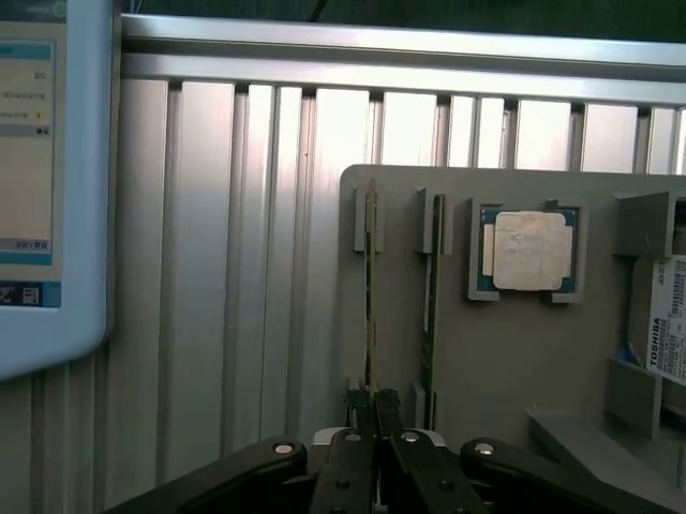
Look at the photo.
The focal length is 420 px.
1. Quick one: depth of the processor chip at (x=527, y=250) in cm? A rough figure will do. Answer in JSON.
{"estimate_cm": 23}
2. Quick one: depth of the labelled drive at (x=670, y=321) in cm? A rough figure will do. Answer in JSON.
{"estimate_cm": 21}
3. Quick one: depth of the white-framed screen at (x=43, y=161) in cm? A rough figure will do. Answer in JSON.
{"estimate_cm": 22}
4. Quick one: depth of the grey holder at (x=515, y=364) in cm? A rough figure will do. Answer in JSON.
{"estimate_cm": 25}
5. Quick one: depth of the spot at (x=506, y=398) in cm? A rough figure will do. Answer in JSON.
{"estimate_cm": 25}
